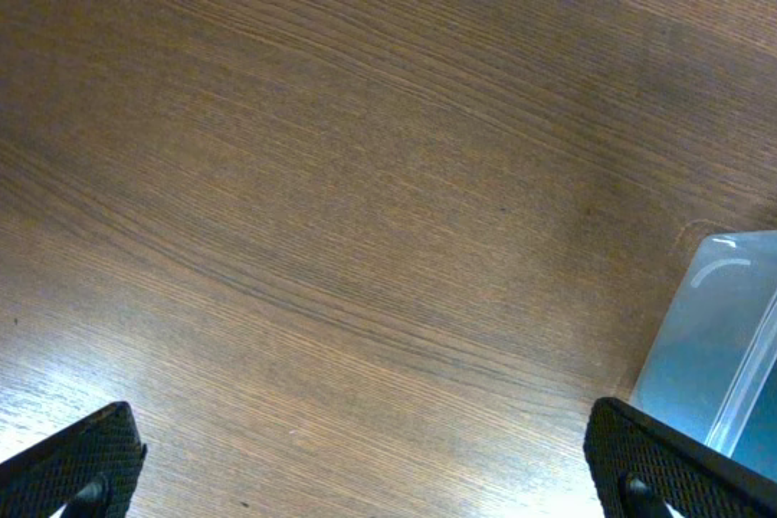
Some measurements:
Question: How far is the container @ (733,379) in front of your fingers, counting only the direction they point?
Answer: 0.093 m

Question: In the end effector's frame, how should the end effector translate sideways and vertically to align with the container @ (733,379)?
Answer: 0.166 m to the right / 0.068 m down

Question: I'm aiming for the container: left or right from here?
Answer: right

